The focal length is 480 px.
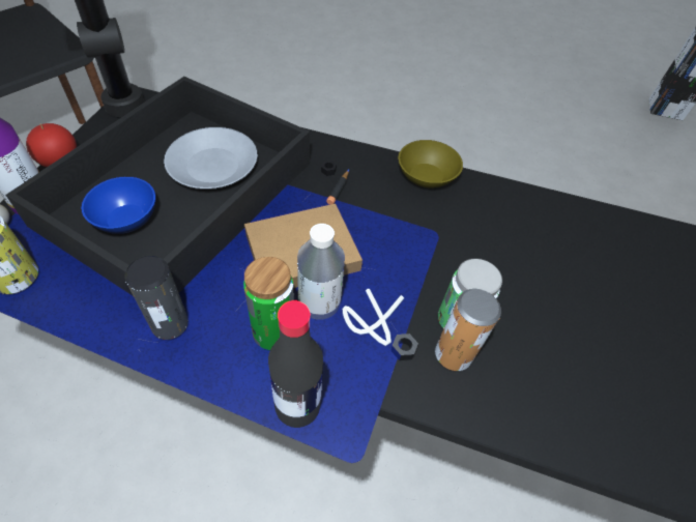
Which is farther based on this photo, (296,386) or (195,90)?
(195,90)

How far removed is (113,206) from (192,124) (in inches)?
10.04

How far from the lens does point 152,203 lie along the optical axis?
2.526 feet

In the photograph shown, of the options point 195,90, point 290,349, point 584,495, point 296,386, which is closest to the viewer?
point 290,349

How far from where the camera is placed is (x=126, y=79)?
3.086 feet

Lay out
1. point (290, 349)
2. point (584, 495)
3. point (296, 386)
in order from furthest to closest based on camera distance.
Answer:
point (584, 495), point (296, 386), point (290, 349)

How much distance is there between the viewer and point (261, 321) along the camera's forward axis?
0.613 meters

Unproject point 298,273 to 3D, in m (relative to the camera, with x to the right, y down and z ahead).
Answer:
(-0.068, 0.018, 0.658)

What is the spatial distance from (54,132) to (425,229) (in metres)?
0.670

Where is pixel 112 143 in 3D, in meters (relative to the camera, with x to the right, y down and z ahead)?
(-0.423, -0.211, 0.847)

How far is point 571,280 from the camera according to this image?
2.613ft

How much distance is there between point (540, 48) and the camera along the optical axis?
2432mm

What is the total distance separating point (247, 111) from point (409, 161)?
320 mm

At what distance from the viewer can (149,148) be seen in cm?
91.3

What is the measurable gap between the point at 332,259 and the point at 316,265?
23 mm

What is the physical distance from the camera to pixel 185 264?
0.708 meters

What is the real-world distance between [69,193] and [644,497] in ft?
3.129

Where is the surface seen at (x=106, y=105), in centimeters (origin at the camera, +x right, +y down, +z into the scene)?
(-48.8, -31.4, 95.0)

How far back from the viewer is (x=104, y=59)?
884 millimetres

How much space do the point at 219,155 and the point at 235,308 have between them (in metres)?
0.339

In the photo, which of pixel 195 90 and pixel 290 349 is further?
pixel 195 90

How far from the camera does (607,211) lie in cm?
89.7
